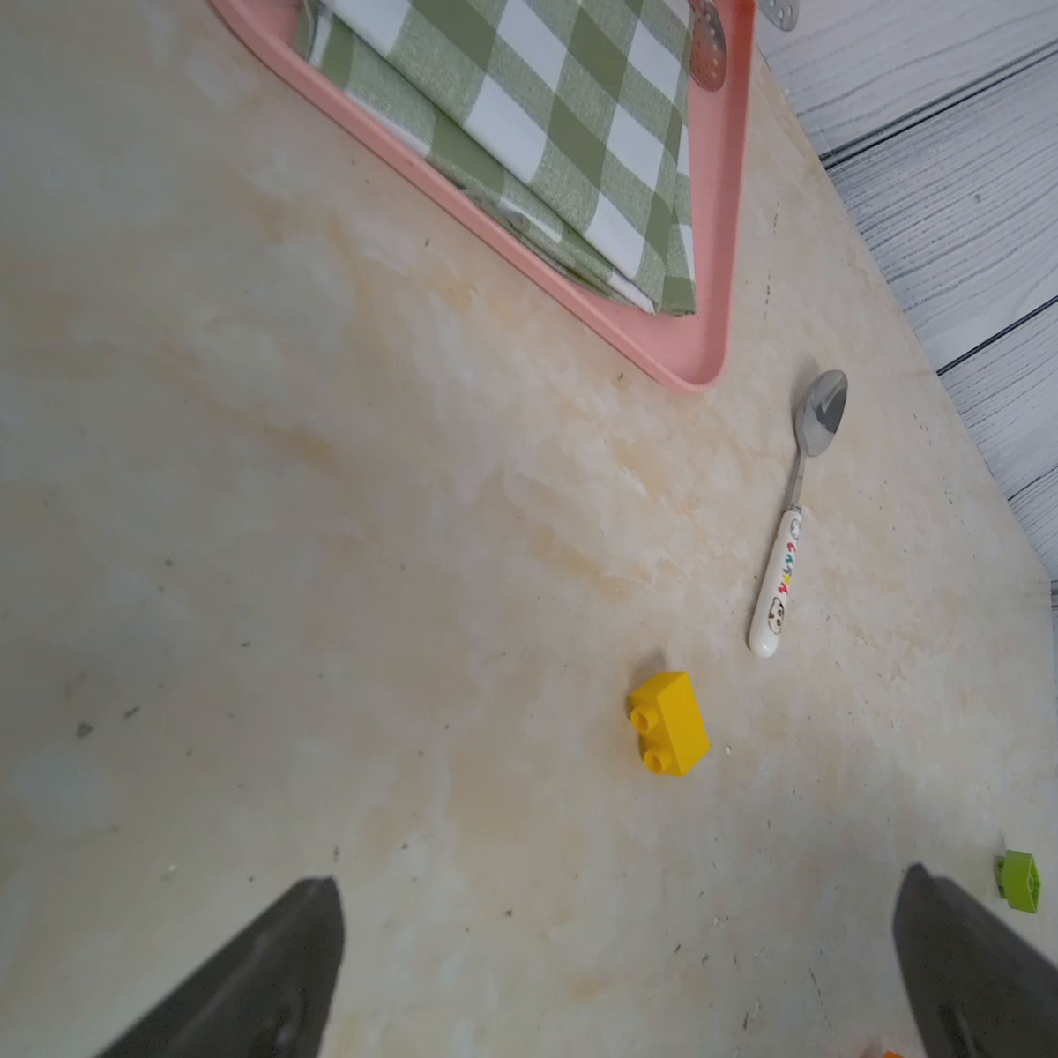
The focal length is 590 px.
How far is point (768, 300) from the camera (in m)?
0.346
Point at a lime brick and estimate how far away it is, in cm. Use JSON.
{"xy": [1019, 880], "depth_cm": 49.0}
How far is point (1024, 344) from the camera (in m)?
0.544
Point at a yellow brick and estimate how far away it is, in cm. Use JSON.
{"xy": [668, 724], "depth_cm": 21.9}
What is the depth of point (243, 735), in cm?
13.8
